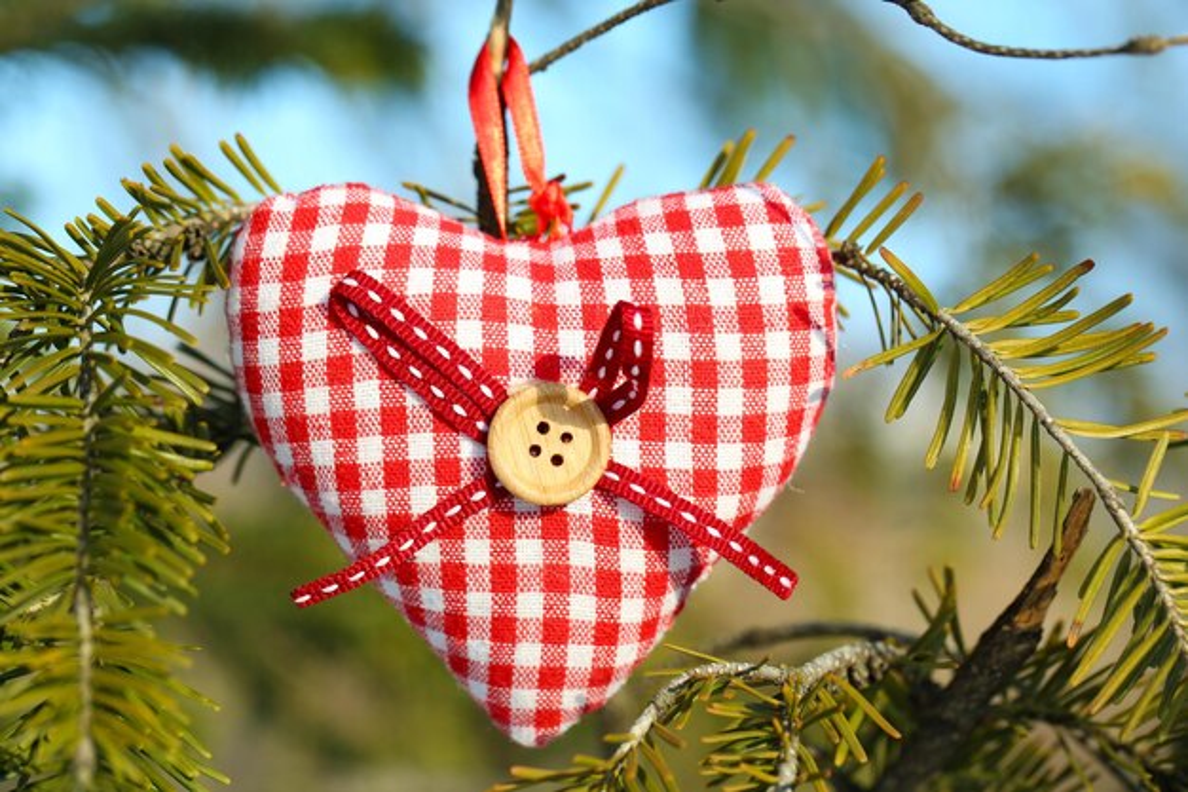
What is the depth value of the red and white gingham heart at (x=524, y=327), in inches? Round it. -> I'd estimate 10 inches.
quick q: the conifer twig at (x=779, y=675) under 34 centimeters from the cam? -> Yes.
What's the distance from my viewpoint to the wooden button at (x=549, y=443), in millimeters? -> That's 237 millimeters.
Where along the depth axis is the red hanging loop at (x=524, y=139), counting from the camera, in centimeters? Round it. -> Looks like 26 centimeters.
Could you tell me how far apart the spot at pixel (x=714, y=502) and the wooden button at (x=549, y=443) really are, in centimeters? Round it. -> 3 centimeters
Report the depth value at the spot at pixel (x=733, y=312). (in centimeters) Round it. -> About 25 centimeters from the camera.
